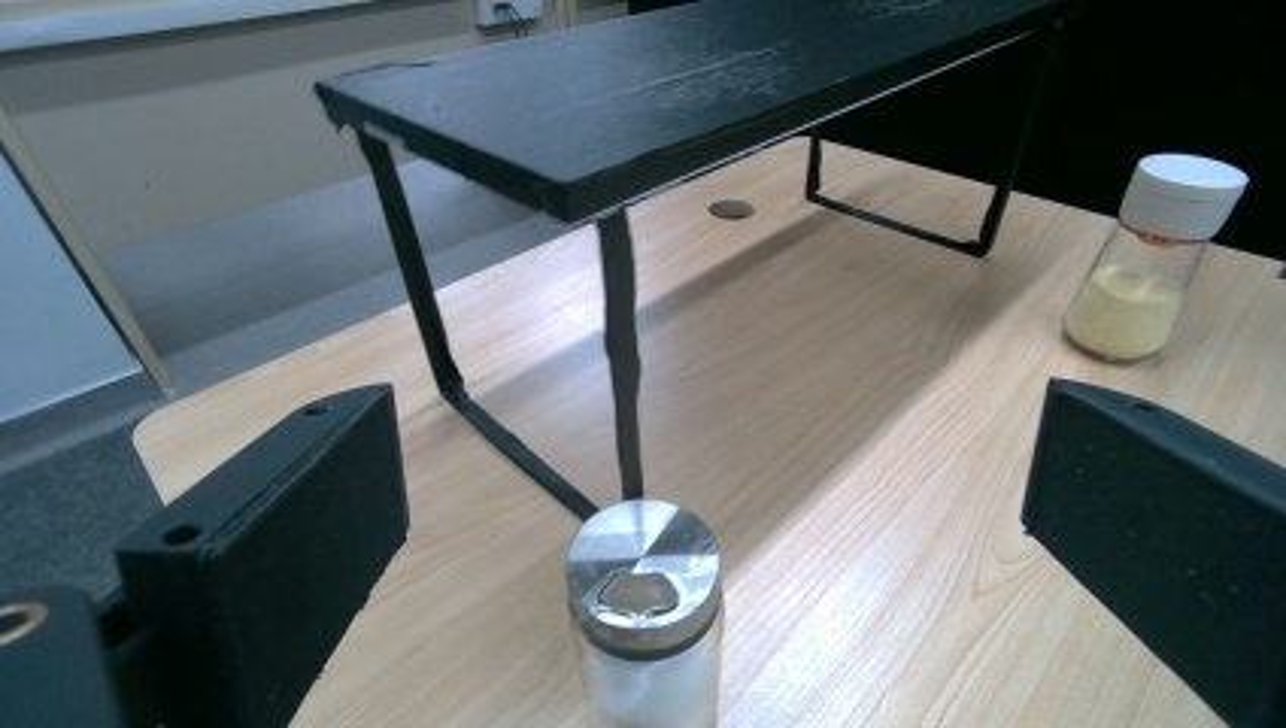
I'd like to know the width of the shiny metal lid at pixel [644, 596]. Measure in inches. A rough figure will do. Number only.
3
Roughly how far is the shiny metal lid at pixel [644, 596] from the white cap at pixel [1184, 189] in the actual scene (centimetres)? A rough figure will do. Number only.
47
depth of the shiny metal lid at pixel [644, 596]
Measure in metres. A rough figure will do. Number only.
0.28
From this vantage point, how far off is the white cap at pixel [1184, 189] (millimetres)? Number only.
459
